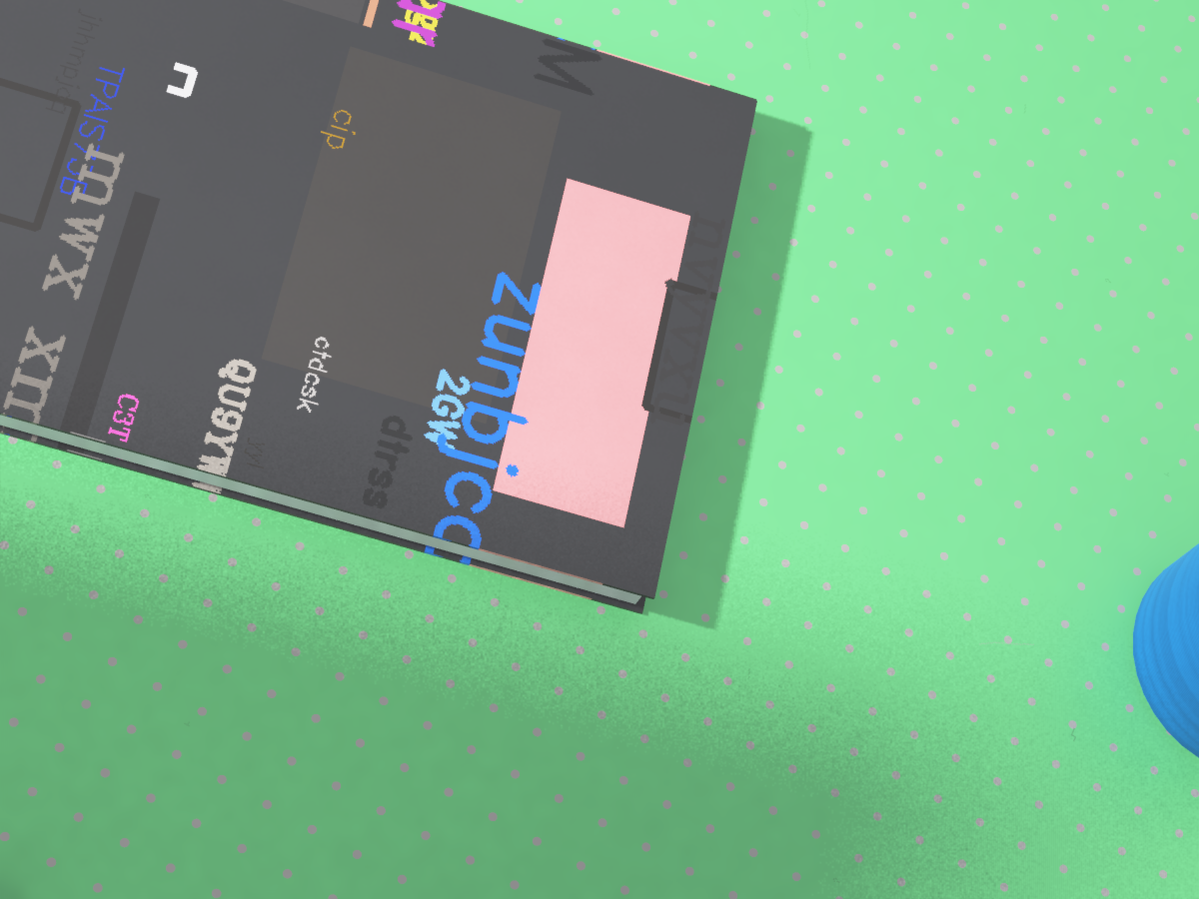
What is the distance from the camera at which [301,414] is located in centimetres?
57.1

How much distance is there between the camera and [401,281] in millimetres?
589

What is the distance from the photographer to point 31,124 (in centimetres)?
58.1

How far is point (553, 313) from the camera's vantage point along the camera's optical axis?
23.42 inches

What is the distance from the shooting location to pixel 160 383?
22.30 inches

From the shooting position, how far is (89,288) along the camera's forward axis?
570mm

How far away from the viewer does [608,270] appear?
0.602 meters

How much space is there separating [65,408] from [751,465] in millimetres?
153

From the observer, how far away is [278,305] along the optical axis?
22.81 inches

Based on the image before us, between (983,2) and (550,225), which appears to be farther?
(983,2)

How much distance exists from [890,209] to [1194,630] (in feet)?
0.417

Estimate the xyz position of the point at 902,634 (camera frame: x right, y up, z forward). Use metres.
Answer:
(0.068, -0.041, 0.599)

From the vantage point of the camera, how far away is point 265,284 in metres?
0.581

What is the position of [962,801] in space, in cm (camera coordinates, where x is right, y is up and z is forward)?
(7.9, -7.7, 58.7)

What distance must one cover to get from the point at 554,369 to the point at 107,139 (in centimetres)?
10.9

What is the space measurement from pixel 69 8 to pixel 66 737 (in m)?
0.164

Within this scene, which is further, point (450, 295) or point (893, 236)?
point (893, 236)

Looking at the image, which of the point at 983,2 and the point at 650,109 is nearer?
the point at 650,109

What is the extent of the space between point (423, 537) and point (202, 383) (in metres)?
0.057

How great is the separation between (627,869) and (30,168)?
0.197 m

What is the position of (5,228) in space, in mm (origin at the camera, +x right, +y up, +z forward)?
(-126, 47, 571)
